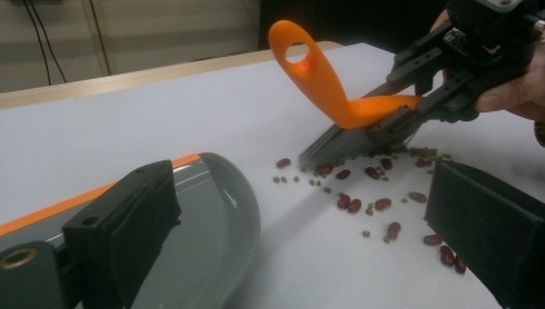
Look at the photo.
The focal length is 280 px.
1. farther from camera: pixel (404, 96) or pixel (116, 34)? Answer in a sentence.
Between pixel (116, 34) and pixel (404, 96), the one that lies farther from the camera is pixel (116, 34).
2. Estimate the camera's range to pixel (402, 188). Roughly is fine. Answer in a sentence.
From the lens, pixel (402, 188) is about 26 centimetres away.
3. What's the distance between pixel (402, 188) and pixel (38, 220)? Roughly is fine. Answer in a sentence.
The actual distance between pixel (402, 188) and pixel (38, 220) is close to 29 centimetres.
4. camera to pixel (205, 295) longer than camera to pixel (74, 195)? Reply YES or NO.
NO
5. What's the spatial distance between pixel (116, 34) and pixel (74, 195)? Roughly is fine. Answer in a sentence.
The straight-line distance between pixel (116, 34) and pixel (74, 195) is 134 centimetres.
6. How far is pixel (38, 220) from where the picture was taken? Roughly is fine. Answer in a sentence.
In this image, the depth of pixel (38, 220) is roughly 19 centimetres.
